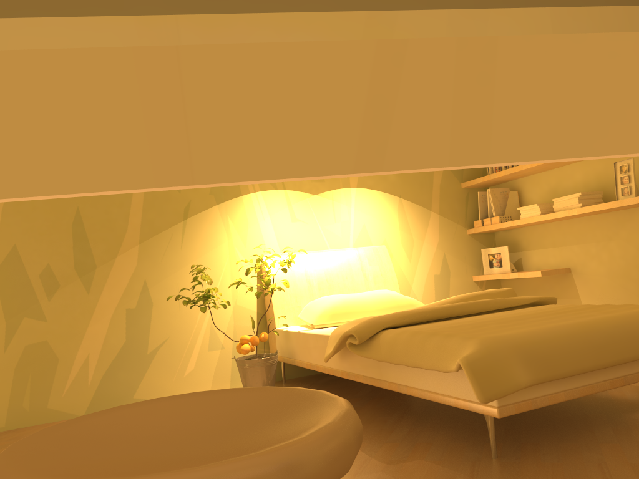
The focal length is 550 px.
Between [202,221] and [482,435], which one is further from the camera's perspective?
[202,221]

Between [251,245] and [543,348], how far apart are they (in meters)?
2.44

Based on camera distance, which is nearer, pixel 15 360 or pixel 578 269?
pixel 15 360

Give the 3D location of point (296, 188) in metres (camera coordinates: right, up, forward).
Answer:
(-0.17, 0.38, 4.12)

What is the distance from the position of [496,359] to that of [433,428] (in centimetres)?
72

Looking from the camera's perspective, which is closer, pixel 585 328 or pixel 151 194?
pixel 585 328

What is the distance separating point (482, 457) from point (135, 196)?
8.76ft

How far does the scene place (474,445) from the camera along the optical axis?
82.0 inches

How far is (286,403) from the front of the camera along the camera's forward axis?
0.62 m

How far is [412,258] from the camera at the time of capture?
14.7 feet

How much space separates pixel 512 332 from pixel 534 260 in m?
2.75

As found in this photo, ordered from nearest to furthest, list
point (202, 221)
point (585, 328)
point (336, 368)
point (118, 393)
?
point (585, 328)
point (336, 368)
point (118, 393)
point (202, 221)

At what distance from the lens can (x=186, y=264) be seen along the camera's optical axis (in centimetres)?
372

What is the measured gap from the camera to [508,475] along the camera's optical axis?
175 centimetres

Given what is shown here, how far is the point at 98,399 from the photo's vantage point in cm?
341

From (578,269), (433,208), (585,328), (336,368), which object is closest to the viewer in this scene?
(585,328)

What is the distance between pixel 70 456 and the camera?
0.51m

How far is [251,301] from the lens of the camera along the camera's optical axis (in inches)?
153

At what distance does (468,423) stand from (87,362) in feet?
7.61

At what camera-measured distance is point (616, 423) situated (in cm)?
217

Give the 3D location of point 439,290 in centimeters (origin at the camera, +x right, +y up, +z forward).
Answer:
(99, -42, 455)

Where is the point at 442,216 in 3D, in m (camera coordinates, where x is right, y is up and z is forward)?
(1.03, 0.19, 4.64)

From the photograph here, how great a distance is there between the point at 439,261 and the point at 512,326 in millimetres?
2480
